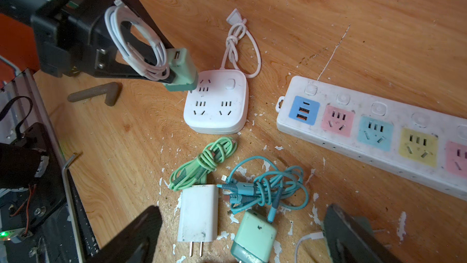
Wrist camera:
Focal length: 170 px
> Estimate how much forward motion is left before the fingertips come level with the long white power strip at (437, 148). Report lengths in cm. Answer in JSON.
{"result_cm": 9.1}
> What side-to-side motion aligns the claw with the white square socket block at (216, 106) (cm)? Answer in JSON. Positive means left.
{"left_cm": 3.7}
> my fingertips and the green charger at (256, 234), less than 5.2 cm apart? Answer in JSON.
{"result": false}
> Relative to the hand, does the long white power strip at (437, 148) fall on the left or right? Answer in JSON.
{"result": "right"}
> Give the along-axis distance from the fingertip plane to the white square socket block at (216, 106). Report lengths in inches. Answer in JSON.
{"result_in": 7.2}
